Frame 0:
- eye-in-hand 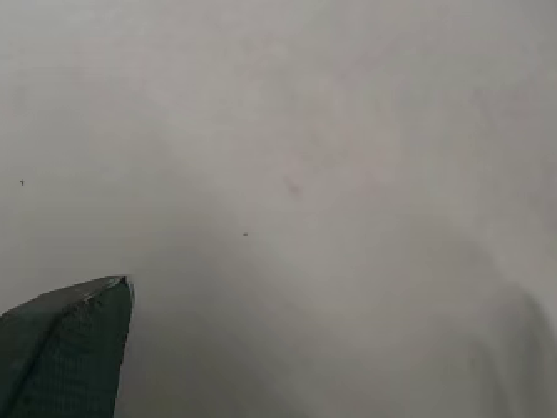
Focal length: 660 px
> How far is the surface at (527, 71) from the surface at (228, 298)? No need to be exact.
around 9 centimetres
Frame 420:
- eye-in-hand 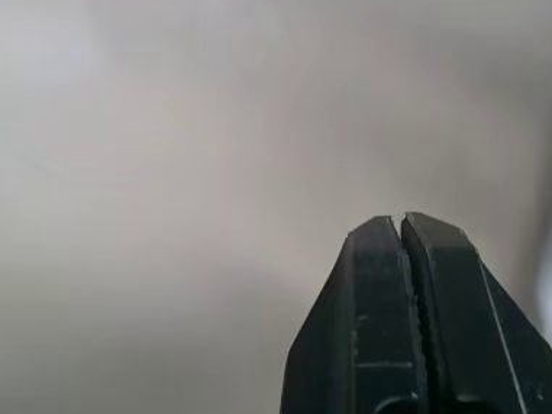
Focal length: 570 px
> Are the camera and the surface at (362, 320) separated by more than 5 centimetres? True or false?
true
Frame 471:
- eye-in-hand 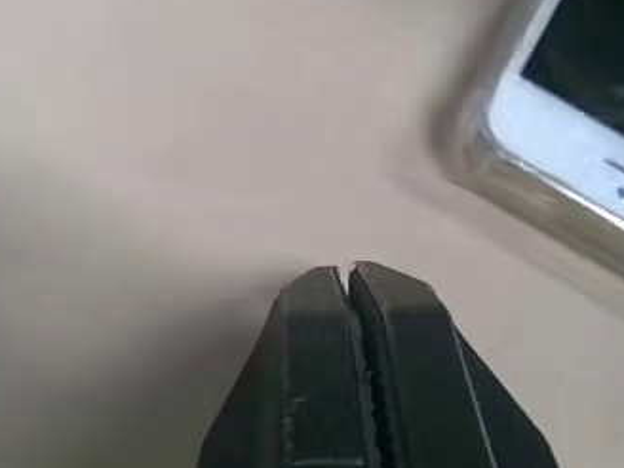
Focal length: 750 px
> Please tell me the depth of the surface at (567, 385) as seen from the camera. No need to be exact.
around 11 centimetres
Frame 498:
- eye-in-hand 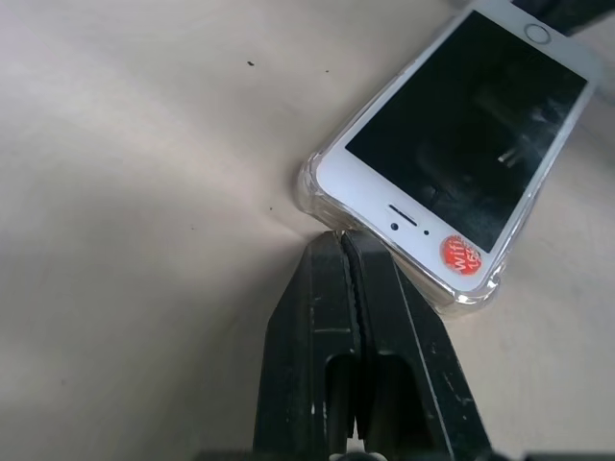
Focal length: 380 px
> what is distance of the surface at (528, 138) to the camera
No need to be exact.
around 12 centimetres
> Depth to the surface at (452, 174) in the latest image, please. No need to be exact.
around 11 centimetres
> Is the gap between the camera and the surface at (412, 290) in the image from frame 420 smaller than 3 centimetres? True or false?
false
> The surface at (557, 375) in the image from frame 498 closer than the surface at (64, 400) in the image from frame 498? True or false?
false
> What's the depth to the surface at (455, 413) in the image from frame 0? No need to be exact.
around 10 centimetres
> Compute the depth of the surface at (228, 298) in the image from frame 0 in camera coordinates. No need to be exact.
around 11 centimetres
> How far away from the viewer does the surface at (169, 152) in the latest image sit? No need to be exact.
around 11 centimetres
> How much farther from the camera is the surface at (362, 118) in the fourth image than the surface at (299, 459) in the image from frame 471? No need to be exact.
6 centimetres
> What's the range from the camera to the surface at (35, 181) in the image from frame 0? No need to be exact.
around 12 centimetres
